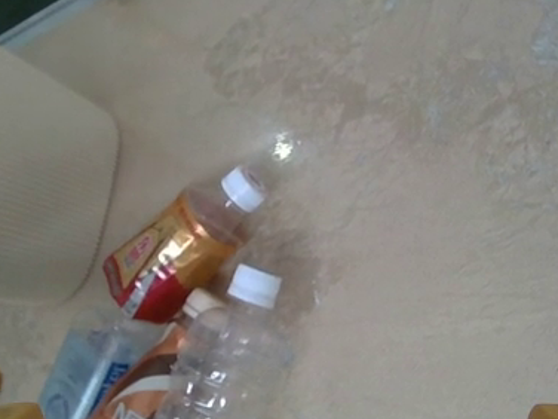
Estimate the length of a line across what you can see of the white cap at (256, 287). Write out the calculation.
Actual size ≈ 2.9 cm
Edge pixels: (234, 279), (276, 295)
Size in the image = √((276 - 234)² + (295 - 279)²) = 45 px
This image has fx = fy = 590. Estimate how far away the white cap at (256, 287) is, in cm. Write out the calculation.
Depth = focal length · actual size / size in the image = 590 · 2.9 / 45 = 38.0 cm
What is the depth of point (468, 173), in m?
0.349
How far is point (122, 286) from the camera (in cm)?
41.1
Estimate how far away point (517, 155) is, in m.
0.334
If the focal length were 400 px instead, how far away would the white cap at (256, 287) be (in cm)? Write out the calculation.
Depth = focal length · actual size / size in the image = 400 · 2.9 / 45 = 25.8 cm
